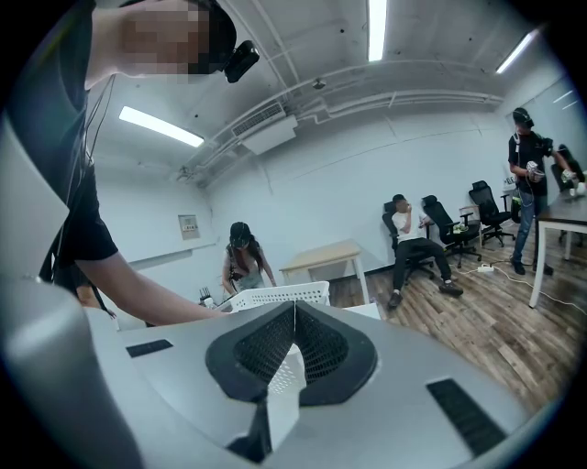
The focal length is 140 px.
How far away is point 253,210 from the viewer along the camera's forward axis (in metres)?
2.855

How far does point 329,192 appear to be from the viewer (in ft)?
7.777

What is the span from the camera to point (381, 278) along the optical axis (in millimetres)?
2025

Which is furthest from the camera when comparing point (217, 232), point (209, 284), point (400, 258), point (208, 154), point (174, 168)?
point (217, 232)

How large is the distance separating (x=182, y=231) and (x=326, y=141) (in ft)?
11.162

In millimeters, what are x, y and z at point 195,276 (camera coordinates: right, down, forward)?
(-2114, 901, 2535)

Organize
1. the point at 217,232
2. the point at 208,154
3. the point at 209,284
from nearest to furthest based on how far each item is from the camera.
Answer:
1. the point at 208,154
2. the point at 209,284
3. the point at 217,232

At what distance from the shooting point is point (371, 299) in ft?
5.247

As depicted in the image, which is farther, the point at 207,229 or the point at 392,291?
the point at 207,229

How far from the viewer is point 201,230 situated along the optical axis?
114.32 inches

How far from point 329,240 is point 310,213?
0.597m

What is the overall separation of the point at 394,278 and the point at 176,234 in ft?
12.406

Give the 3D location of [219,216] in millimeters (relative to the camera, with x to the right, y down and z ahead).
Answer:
(-1843, -428, 3149)

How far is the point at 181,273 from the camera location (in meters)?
2.254

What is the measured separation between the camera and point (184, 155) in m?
2.132

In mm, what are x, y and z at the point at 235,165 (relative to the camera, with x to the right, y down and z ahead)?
(-1374, -1587, 2869)

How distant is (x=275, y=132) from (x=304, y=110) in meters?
0.599

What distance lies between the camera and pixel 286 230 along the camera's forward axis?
268.1 centimetres

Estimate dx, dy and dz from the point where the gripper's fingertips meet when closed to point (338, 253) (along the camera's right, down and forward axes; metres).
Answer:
(0.536, 0.179, 1.517)

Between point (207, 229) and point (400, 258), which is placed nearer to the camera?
point (400, 258)

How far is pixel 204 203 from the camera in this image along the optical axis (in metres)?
3.130

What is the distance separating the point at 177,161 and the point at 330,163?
9.841 ft

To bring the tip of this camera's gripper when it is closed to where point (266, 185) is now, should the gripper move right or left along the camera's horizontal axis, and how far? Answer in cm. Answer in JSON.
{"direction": "left", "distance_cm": 57.4}

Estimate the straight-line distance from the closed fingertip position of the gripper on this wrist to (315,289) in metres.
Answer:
0.326

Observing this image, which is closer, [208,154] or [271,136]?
[271,136]

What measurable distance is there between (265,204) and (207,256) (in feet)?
6.062

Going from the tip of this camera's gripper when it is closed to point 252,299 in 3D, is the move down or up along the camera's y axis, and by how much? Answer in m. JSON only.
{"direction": "down", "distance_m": 0.203}
